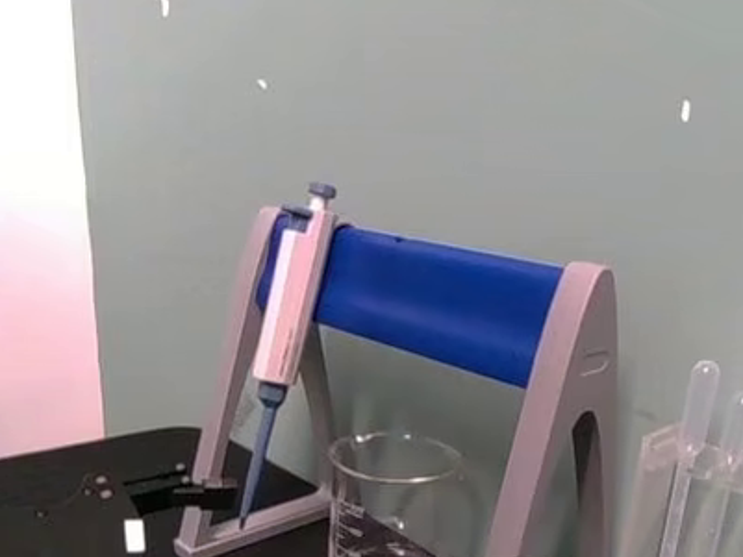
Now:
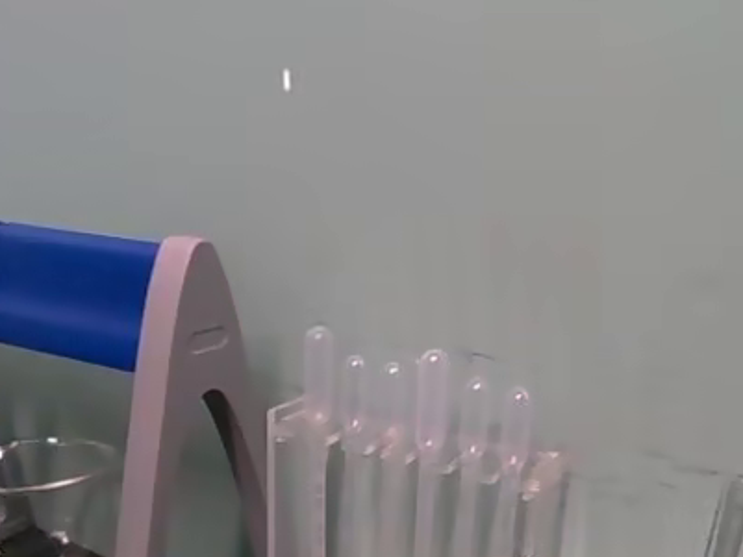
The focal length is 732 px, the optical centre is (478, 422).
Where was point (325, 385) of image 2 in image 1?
[703, 419]
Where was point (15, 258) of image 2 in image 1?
[418, 271]
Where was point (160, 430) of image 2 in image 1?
[546, 445]
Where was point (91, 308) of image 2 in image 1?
[487, 323]
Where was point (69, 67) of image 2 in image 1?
[464, 99]
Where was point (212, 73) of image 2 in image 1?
[607, 104]
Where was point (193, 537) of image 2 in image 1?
hidden
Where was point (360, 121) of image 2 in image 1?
out of view
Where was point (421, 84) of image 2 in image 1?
out of view
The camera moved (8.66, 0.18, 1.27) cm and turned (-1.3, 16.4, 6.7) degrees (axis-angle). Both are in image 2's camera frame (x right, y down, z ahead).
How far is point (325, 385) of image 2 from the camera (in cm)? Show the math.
Match in image 1: (703, 419)
Lens distortion: small
Without the rotation = (703, 419) rotated by (1.3, -16.4, -6.7) degrees = (485, 390)
Disparity in x = 485 - 325 = 160 px
Pixels from centre = 485 - 478 = 7 px
Depth = (focal length * move right - pixels from centre * move ahead) / disparity = (732 * 8.66 - 7 * 1.27) / 160 = (6339.12 - 8.89) / 160 = 6330.23 / 160 = 39.6 cm
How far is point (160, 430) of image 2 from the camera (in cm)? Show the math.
Match in image 1: (546, 445)
Lens distortion: small
Without the rotation = (546, 445) rotated by (1.3, -16.4, -6.7) degrees = (336, 433)
Disparity in x = 336 - 160 = 176 px
Pixels from centre = 336 - 478 = -142 px
Depth = (focal length * move right - pixels from centre * move ahead) / disparity = (732 * 8.66 - (-142) * 1.27) / 176 = (6339.12 - (-180.34)) / 176 = 6519.46 / 176 = 37.0 cm
